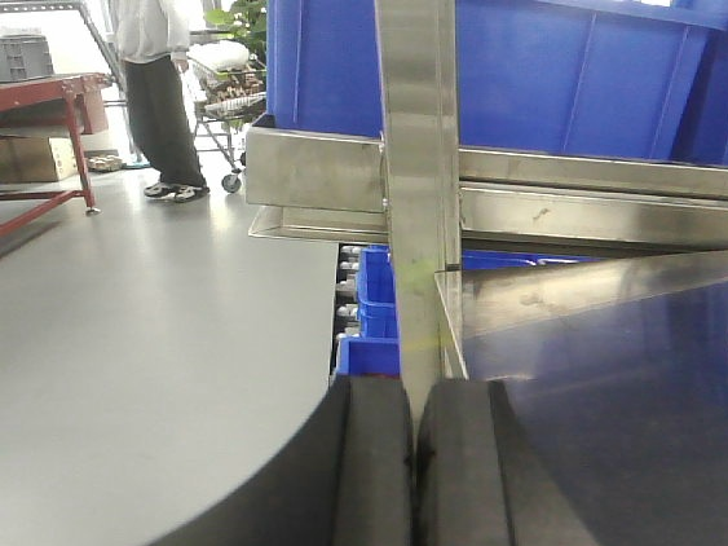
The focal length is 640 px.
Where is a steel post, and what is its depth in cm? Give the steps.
Pixel: (418, 181)
Opposite edges: (386, 216), (457, 214)
Span in the image = sqrt((457 - 386)^2 + (216 - 214)^2) = 71 px
Actual span: about 6.2 cm
Depth = focal length * actual span / span in the image = 640 * 6.2 / 71 = 55.9 cm
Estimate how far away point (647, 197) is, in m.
0.591
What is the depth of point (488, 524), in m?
0.079
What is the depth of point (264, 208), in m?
0.622
